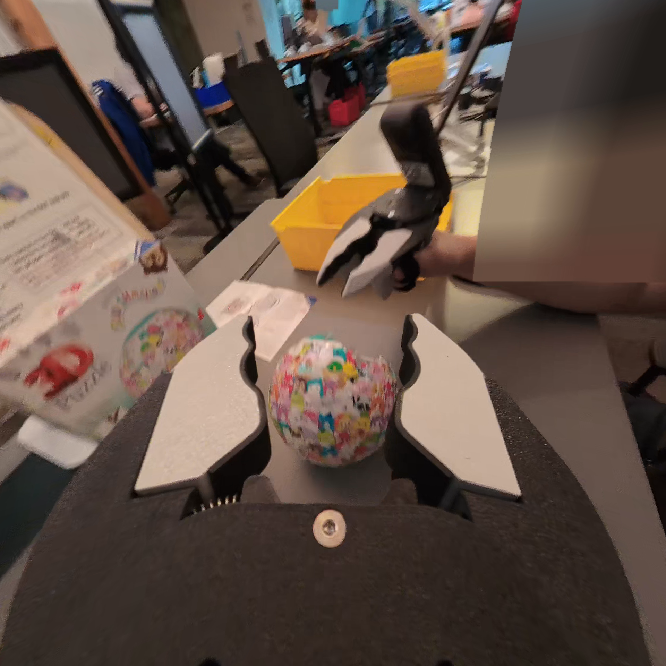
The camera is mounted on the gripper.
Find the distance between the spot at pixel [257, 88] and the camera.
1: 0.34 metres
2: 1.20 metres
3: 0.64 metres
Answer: 2
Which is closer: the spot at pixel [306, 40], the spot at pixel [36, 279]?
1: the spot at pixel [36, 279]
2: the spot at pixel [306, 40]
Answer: 1
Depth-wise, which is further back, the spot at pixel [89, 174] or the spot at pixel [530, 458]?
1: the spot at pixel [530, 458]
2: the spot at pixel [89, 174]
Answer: 2
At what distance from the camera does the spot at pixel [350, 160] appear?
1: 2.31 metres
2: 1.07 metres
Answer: 2
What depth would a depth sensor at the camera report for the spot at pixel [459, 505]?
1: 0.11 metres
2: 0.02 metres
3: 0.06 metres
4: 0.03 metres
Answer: 3
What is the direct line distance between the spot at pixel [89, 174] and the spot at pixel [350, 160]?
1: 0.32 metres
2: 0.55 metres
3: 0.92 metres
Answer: 3
